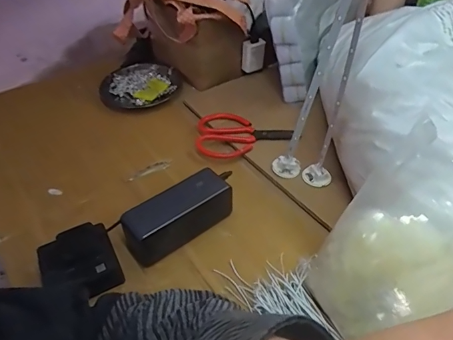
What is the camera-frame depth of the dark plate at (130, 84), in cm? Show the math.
Edge pixels: (99, 93), (180, 79)
Actual size across the line of sight ≈ 15.3 cm
Size in pixels = √((180 − 99)² + (93 − 79)²) = 82 px
Focal length ≈ 400 px
Distance = focal length × actual size ÷ size in pixels = 400 × 15.3 ÷ 82 = 74.6 cm
